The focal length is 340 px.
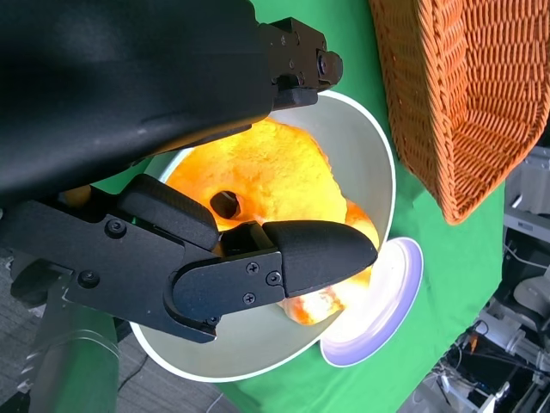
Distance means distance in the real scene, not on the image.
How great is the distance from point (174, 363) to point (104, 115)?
0.587ft

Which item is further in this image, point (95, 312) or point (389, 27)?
point (95, 312)

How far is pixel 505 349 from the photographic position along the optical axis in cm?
217.3

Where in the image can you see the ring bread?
[250,172]

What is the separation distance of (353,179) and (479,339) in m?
2.611

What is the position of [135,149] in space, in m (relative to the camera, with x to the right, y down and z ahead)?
(-0.033, -0.013, 0.075)

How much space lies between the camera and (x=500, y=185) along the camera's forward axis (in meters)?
0.595

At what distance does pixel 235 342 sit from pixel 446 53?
36.5cm

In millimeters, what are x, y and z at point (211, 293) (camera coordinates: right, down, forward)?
(-22, 28, 109)

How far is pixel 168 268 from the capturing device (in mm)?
103

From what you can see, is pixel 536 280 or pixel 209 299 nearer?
pixel 209 299

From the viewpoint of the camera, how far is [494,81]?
38.8 cm

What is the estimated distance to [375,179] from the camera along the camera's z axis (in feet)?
0.850

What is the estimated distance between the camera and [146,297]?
10.3 centimetres

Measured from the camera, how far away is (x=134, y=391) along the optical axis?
3.760 ft

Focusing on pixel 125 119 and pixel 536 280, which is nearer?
pixel 125 119

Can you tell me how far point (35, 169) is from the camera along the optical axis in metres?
0.065

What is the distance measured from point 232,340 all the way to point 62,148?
0.227m

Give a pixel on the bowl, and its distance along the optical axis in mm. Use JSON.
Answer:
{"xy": [364, 151], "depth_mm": 249}
